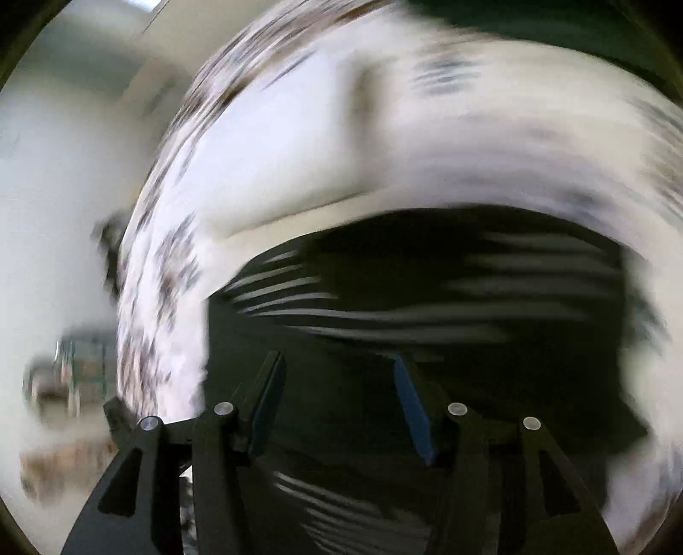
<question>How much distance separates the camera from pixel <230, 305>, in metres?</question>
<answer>0.345 m</answer>
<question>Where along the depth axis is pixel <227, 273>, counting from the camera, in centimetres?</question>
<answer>35.7 cm</answer>
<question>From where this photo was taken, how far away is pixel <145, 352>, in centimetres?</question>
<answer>49.5 cm</answer>
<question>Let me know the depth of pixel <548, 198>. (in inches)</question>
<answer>7.1 in</answer>
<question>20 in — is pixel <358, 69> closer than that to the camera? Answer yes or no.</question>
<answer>Yes</answer>
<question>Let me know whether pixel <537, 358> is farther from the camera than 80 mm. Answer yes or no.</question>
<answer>Yes</answer>
